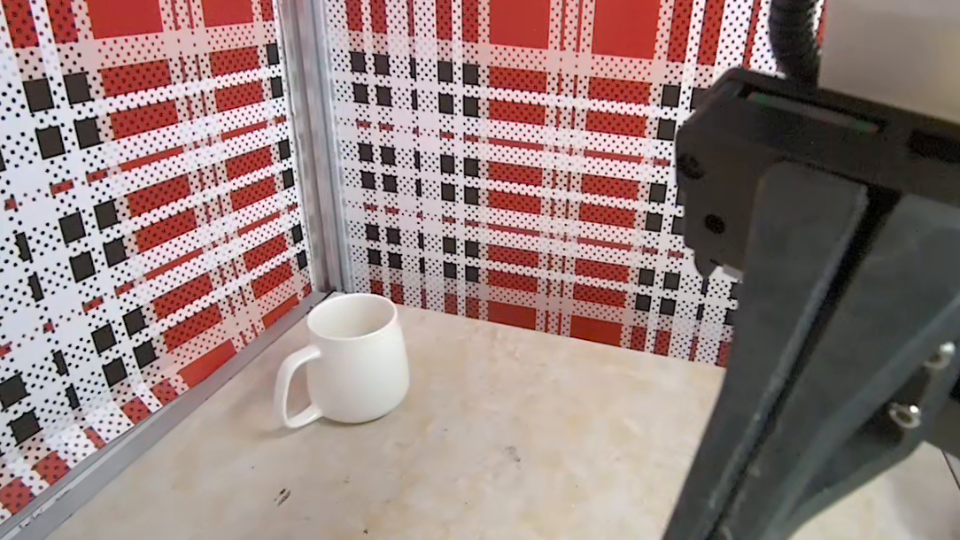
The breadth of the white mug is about 0.106 meters.
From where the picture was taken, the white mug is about 0.528 meters away.
